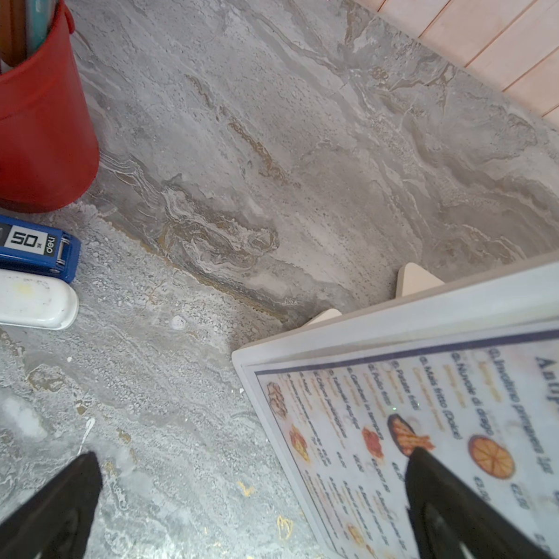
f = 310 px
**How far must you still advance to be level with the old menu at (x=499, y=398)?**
Roughly 2.5 centimeters.

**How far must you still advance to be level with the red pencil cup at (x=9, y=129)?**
Roughly 10.0 centimeters.

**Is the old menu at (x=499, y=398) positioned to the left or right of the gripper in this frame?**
Right, as far as I can tell.

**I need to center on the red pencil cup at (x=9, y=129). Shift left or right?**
Pretty sure it's left.

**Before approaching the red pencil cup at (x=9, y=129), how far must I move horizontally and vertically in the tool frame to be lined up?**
The gripper should go 11.4 centimeters left and 8.3 centimeters up.

